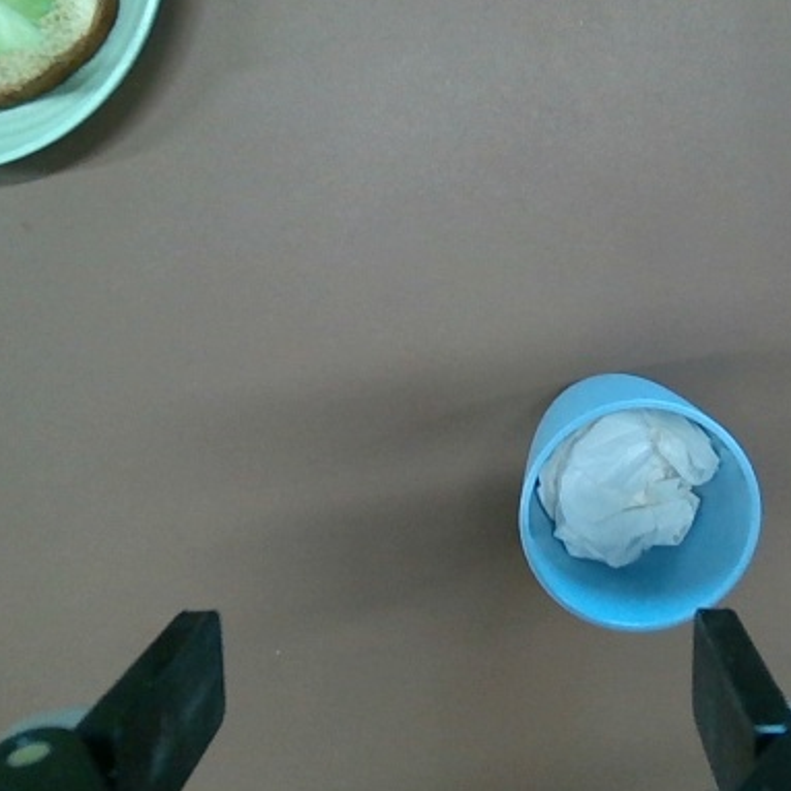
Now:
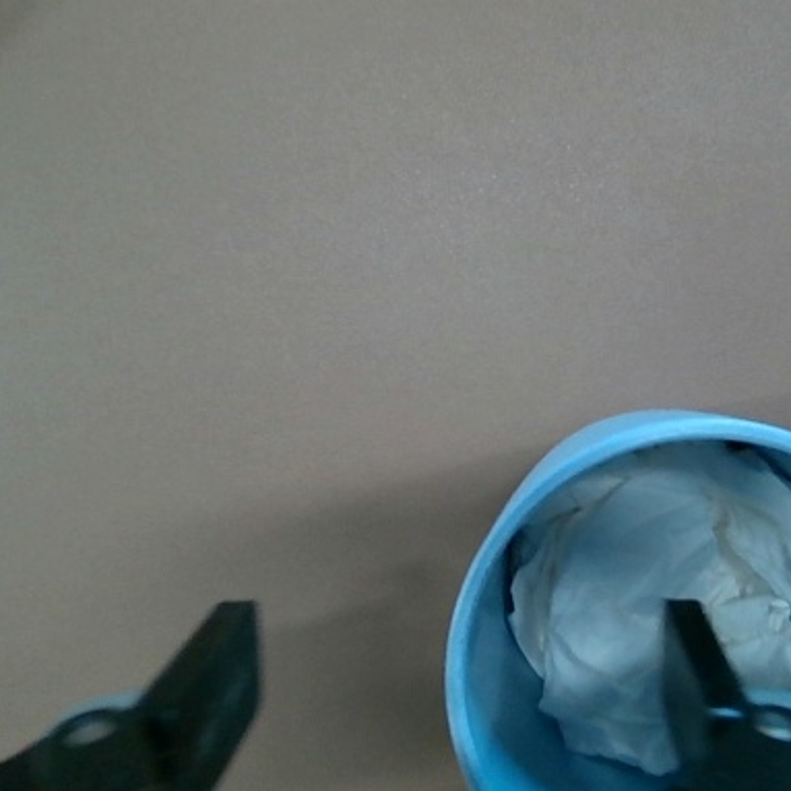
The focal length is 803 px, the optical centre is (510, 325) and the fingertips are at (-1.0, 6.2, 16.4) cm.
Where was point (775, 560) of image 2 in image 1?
[683, 459]
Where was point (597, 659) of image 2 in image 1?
[584, 512]
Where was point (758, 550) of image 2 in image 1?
[675, 454]
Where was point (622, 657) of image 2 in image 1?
[598, 511]
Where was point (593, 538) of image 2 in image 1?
[584, 446]
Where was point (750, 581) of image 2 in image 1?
[669, 470]
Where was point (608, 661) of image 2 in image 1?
[590, 513]
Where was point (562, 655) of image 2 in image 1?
[566, 509]
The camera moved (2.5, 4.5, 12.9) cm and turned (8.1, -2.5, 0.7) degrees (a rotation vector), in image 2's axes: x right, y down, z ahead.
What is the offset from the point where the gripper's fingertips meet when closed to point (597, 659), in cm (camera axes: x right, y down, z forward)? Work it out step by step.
Match in image 1: (584, 512)
Lens distortion: small
Without the rotation = (584, 512) rotated by (-8.1, 2.5, -0.7) degrees = (627, 637)
Parallax in x = 627 − 597 = 30 px
Pixels from centre = 627 − 510 = 117 px
Depth = (focal length × move right − pixels from centre × move ahead) ÷ parallax = (803 × 2.5 − 117 × 12.9) ÷ 30 = (2007.5 − 1509.3) ÷ 30 = 498.2 ÷ 30 = 16.6 cm
Right of the camera = (x − centre x) × depth ÷ focal length = (597 − 510) × 16.6 ÷ 803 = 1.8 cm
Down from the camera = (y − centre y) × depth ÷ focal length = (659 − 325) × 16.6 ÷ 803 = 6.9 cm
From the fingertips = (right, down, depth) − fingertips = (1.8, 6.9, 16.6) − (-1.0, 6.2, 16.4) = (2.8, 0.7, 0.2) cm
Would closing now pinch that exact spot? maybe
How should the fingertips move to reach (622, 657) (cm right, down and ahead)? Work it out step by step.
Match in image 1: (598, 511)
Lens distortion: small, but the shift is too small to rely on once the turn is undone
Depth ≈ 16.1 cm
Right of the camera = (x − centre x) × depth ÷ focal length = (622 − 510) × 16.1 ÷ 803 = 2.2 cm
Down from the camera = (y − centre y) × depth ÷ focal length = (657 − 325) × 16.1 ÷ 803 = 6.7 cm
From the fingertips = (right, down, depth) − fingertips = (2.2, 6.7, 16.1) − (-1.0, 6.2, 16.4) = (3.2, 0.5, -0.3) cm
Would closing now pinch that exact spot? maybe
